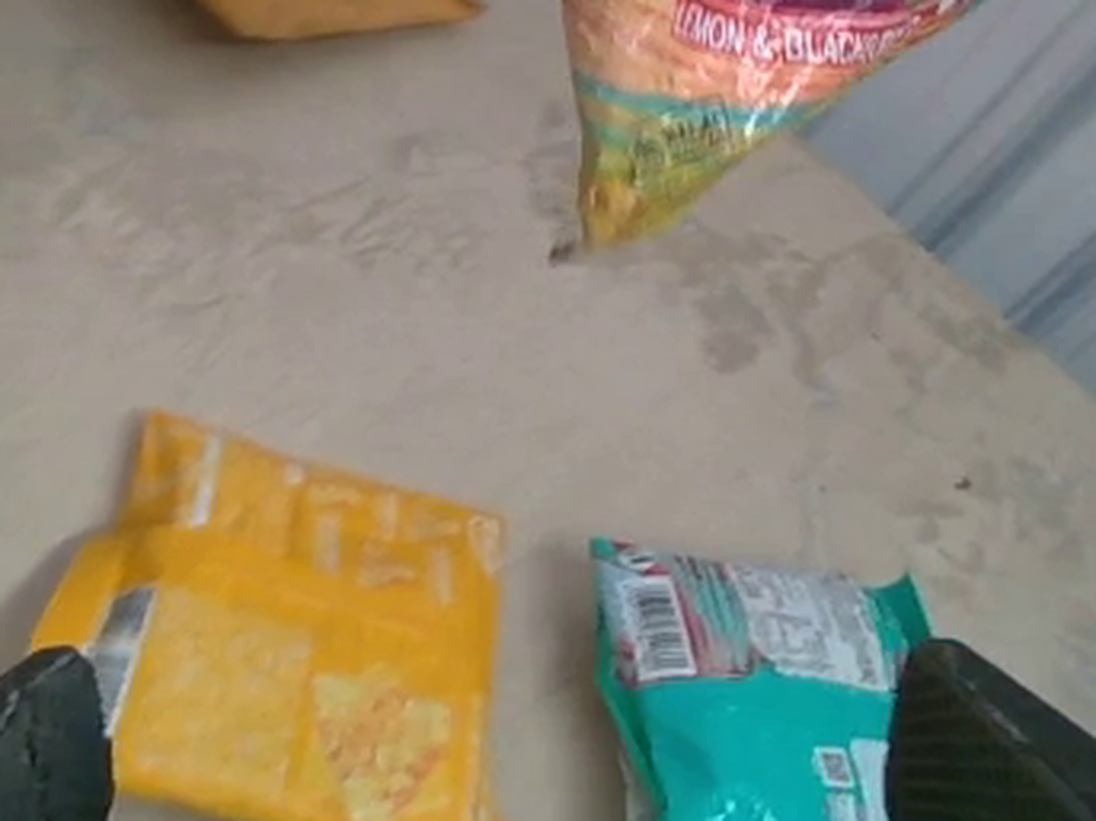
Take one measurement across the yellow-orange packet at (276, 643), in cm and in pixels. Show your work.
True size ≈ 12.6 cm
Opposite edges: (66, 578), (487, 709)
Size in the image = sqrt((487 - 66)^2 + (709 - 578)^2) = 441 px
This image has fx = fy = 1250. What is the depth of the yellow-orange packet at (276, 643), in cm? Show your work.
Distance from the camera = focal length * true size / size in the image = 1250 * 12.6 / 441 = 35.7 cm
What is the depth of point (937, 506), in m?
0.565
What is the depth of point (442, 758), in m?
0.347
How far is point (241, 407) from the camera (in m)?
0.434
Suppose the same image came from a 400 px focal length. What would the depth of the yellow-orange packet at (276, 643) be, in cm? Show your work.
Distance from the camera = focal length * true size / size in the image = 400 * 12.6 / 441 = 11.4 cm
